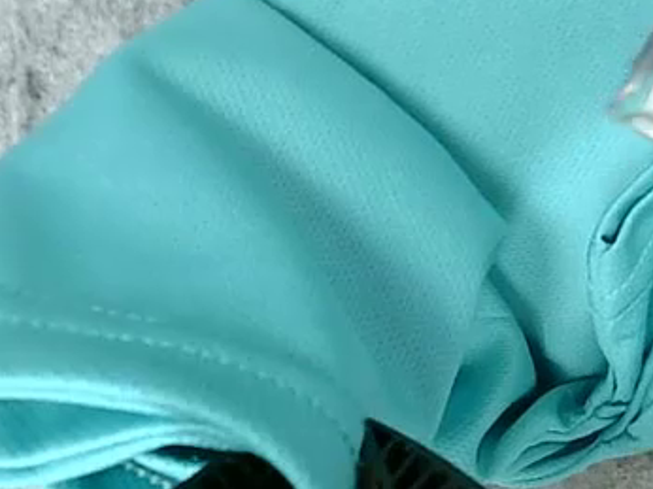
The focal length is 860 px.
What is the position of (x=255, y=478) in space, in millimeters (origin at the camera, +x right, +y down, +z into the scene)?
(-9, 31, 113)

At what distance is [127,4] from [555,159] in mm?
102

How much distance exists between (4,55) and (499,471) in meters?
0.147

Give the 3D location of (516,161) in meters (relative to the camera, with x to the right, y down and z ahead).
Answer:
(0.043, -0.019, 0.194)

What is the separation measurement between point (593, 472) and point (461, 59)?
11.7cm

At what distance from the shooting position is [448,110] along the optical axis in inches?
7.60

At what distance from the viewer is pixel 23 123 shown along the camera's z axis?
0.672ft

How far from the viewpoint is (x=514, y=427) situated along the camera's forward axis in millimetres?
196

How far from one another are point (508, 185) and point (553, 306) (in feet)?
0.097

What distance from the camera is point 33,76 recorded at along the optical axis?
0.664 feet

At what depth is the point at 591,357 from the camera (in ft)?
0.650

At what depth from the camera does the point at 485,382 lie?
0.627ft

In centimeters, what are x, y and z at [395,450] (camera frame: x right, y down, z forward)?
(1.0, 2.9, 11.7)

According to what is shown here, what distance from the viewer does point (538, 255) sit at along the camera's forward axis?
192 mm

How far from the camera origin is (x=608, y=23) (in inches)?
7.38

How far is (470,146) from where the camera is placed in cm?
19.4
